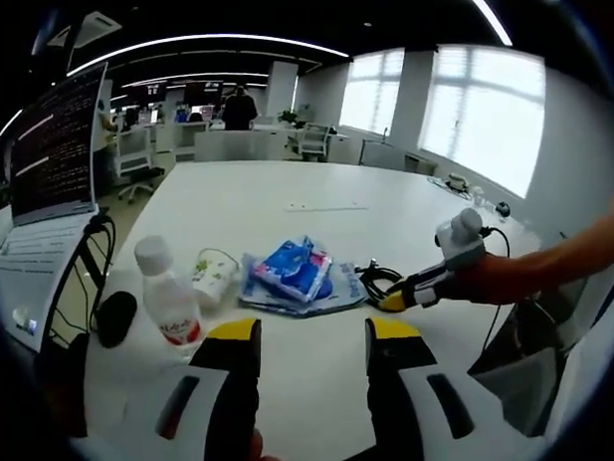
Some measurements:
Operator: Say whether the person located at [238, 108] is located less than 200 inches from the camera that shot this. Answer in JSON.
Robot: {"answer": true}
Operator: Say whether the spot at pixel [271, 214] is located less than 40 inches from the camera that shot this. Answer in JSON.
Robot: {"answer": true}
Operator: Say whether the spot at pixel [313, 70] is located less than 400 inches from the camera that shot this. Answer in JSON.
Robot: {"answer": true}
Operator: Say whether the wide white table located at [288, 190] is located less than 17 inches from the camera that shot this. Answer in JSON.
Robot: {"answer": false}
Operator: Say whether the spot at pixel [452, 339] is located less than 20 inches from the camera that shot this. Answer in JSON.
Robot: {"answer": true}
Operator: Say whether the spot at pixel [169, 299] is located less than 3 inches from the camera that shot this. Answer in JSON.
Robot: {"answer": false}
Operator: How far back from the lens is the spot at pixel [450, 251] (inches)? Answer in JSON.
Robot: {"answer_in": 9.0}
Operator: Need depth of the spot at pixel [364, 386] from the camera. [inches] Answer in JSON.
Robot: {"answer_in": 8.2}
